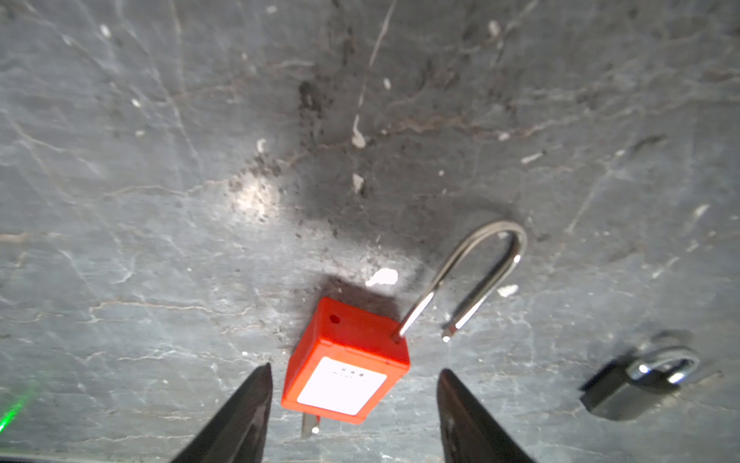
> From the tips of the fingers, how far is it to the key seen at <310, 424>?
6.8 cm
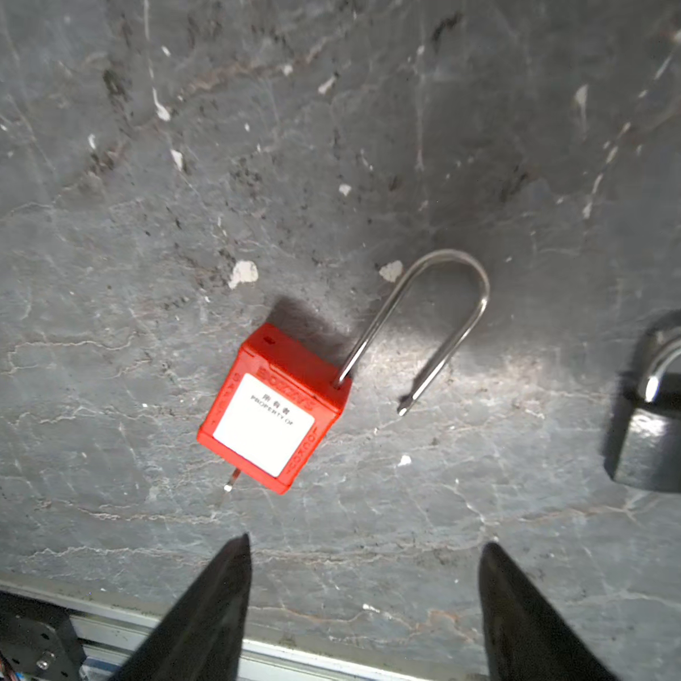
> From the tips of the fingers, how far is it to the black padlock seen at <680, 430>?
10.1 cm
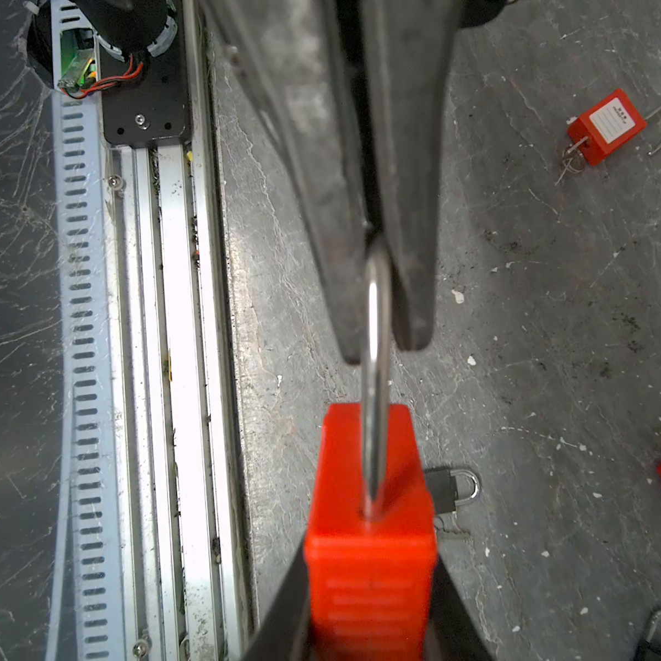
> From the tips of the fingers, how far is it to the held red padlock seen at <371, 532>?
4.1 cm
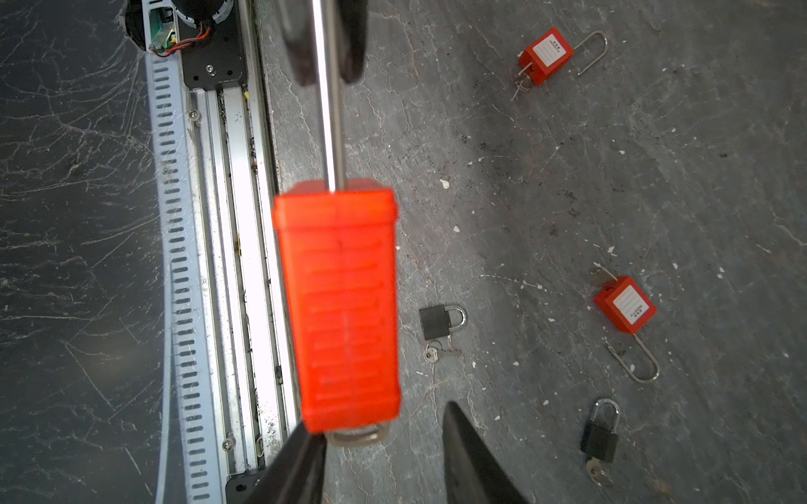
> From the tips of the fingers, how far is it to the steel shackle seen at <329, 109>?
8.7 cm
